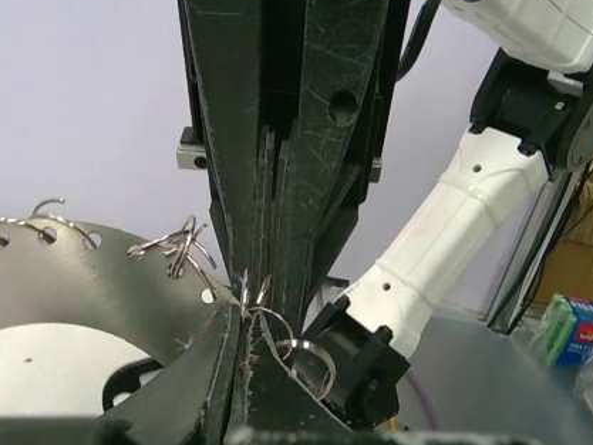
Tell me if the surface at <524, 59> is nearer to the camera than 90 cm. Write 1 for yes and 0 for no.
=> 1
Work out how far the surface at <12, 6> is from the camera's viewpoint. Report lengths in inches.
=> 24.7 in.
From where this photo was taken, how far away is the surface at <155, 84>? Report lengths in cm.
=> 67.3 cm.
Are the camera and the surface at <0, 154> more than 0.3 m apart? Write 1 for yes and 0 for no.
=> 1
